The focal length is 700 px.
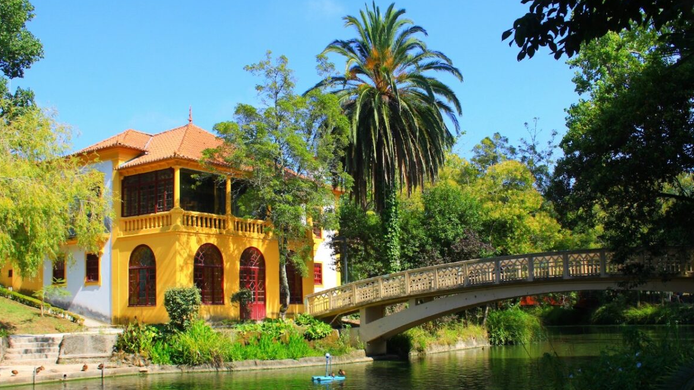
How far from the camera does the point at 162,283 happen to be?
30331mm

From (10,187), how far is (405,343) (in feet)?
58.9

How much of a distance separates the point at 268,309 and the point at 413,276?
8.36 m

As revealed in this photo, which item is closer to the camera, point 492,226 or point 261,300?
point 261,300

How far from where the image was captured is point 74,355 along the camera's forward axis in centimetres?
2427

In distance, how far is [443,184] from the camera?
38392mm

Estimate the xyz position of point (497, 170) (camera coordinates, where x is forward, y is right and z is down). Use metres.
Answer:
(49.10, 10.52, -1.72)

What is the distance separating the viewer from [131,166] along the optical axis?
31.7m

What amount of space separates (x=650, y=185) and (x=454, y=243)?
54.5ft

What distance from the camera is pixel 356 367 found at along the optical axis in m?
27.1

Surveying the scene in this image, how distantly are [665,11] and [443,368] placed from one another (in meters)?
19.8

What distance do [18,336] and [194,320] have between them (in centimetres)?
603

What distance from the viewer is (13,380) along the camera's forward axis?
830 inches

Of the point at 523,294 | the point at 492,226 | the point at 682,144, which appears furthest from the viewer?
the point at 492,226

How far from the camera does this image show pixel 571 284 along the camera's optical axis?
84.8 ft

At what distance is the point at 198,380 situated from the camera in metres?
22.7

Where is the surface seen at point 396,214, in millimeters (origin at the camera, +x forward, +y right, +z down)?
(34179, 2421, 937)

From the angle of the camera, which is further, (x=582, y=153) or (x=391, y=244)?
(x=391, y=244)

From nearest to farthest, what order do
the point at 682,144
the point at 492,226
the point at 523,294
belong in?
1. the point at 682,144
2. the point at 523,294
3. the point at 492,226

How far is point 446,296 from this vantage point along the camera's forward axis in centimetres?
2897

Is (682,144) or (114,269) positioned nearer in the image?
(682,144)

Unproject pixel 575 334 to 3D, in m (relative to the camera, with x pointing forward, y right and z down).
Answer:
(41.04, 13.34, 8.16)

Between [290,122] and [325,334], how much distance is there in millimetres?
9120
